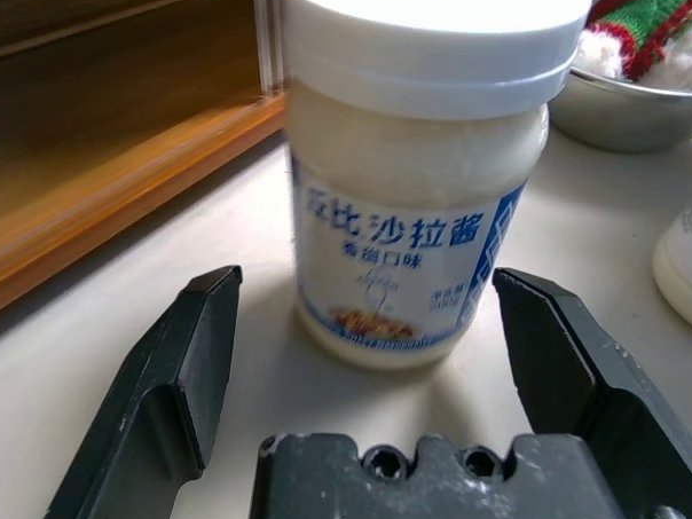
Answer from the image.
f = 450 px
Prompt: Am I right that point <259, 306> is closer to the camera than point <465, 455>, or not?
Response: No.

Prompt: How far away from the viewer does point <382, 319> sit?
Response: Roughly 11.2 centimeters.

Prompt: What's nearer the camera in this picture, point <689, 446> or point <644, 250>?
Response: Point <689, 446>.

